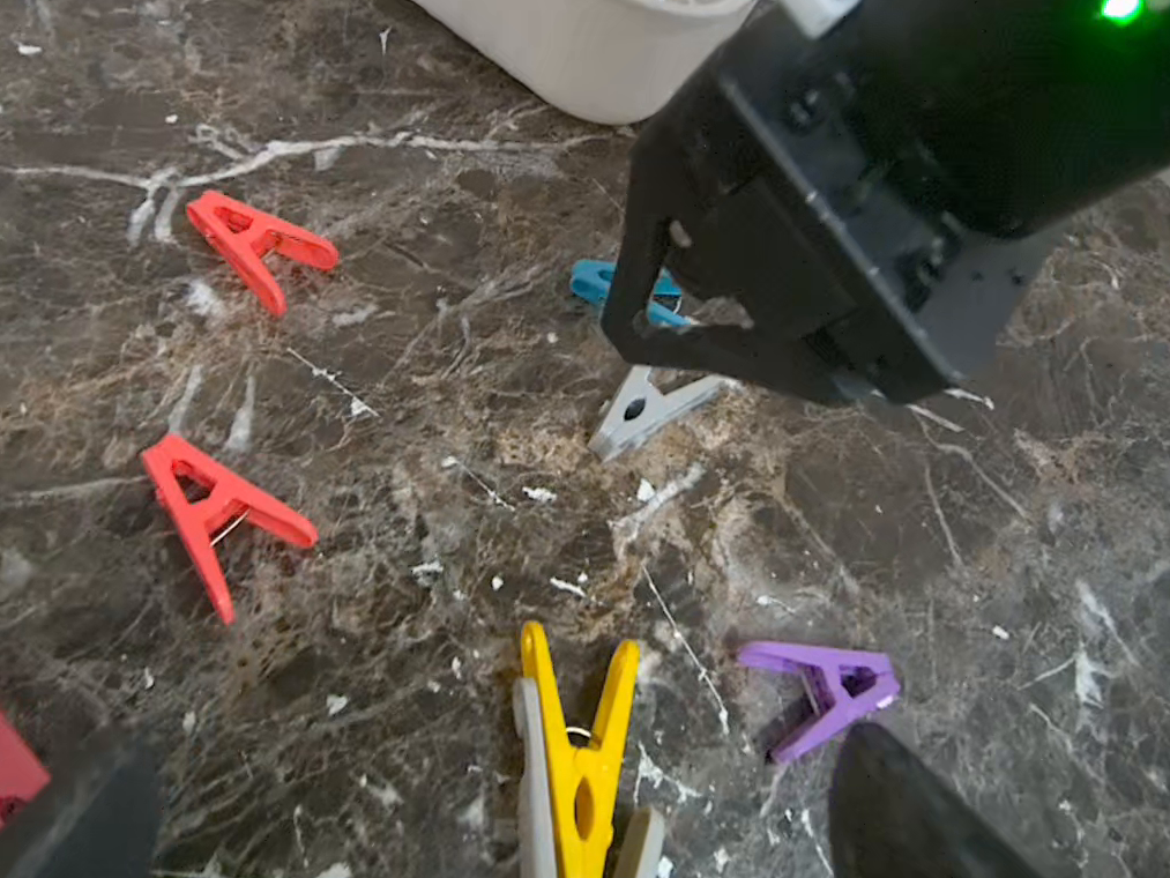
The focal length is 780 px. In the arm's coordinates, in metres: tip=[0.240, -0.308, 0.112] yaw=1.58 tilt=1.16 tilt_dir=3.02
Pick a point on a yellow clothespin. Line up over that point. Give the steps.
Yellow clothespin: pixel (575, 780)
Where the gripper would land: (358, 872)
Offset right in the image ≈ 0.047 m
Offset up in the image ≈ 0.017 m
Image right, in the arm's axes = (cos(yaw), sin(yaw)) = (cos(1.58), sin(1.58)) = (-0.009, 1.000)
Image up, in the arm's axes = (-sin(yaw), cos(yaw)) = (-1.000, -0.009)
Move = offset right · image right + offset up · image up = 0.047 · (-0.009, 1.000) + 0.017 · (-1.000, -0.009) = (-0.017, 0.047) m
New position = tip + move = (0.240, -0.308) + (-0.017, 0.047) = (0.223, -0.261) m
Length of the move = √((-0.017)² + 0.047²) = 0.050 m
Already lined up (within 0.02 m)? 0.050 ≥ 0.02, so no
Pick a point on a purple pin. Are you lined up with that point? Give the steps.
Purple pin: pixel (827, 690)
Where the gripper would land: (358, 872)
Offset right in the image ≈ 0.125 m
Offset up in the image ≈ 0.042 m
Image right, in the arm's axes = (cos(yaw), sin(yaw)) = (cos(1.58), sin(1.58)) = (-0.009, 1.000)
Image up, in the arm's axes = (-sin(yaw), cos(yaw)) = (-1.000, -0.009)
Move = offset right · image right + offset up · image up = 0.125 · (-0.009, 1.000) + 0.042 · (-1.000, -0.009) = (-0.043, 0.125) m
New position = tip + move = (0.240, -0.308) + (-0.043, 0.125) = (0.197, -0.183) m
Length of the move = √((-0.043)² + 0.125²) = 0.132 m
Lined up (within 0.02 m)? 0.132 ≥ 0.02, so no
